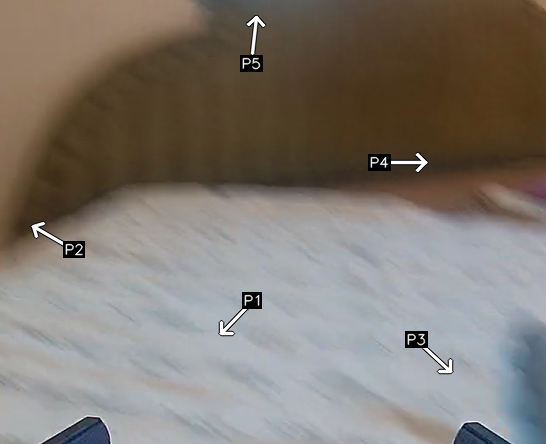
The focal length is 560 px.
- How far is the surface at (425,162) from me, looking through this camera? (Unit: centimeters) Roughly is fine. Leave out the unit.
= 141
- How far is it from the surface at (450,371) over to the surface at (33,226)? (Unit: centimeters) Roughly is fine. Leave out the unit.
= 76
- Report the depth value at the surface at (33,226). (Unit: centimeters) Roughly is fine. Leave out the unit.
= 90
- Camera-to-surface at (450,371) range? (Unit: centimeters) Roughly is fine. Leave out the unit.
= 39
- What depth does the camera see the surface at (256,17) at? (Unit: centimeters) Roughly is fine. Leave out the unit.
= 106
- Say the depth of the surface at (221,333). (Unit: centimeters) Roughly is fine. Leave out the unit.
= 45
